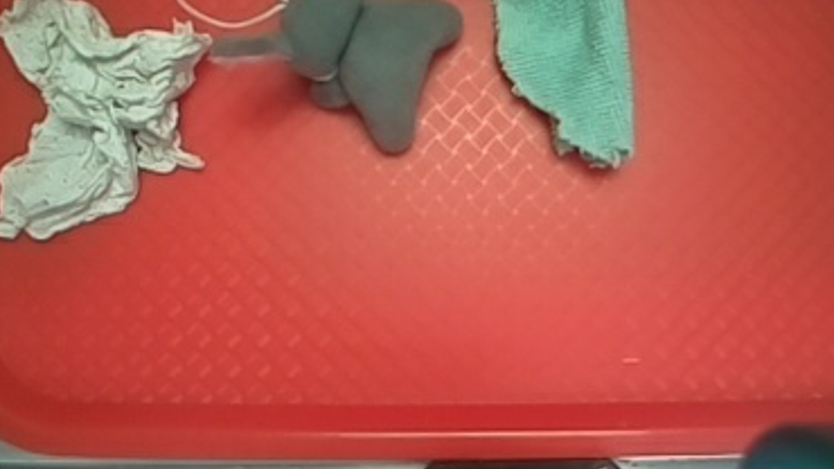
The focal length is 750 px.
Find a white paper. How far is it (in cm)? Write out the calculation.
Location: (86, 111)
Opposite edges: (96, 7), (96, 219)
Size in the image = 219 - 7 = 212 px
True size ~ 7.9 cm
Distance from the camera = focal length * true size / size in the image = 750 * 7.9 / 212 = 27.9 cm
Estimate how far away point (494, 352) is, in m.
0.277
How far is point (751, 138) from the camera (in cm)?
28.3
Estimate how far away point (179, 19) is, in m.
0.282
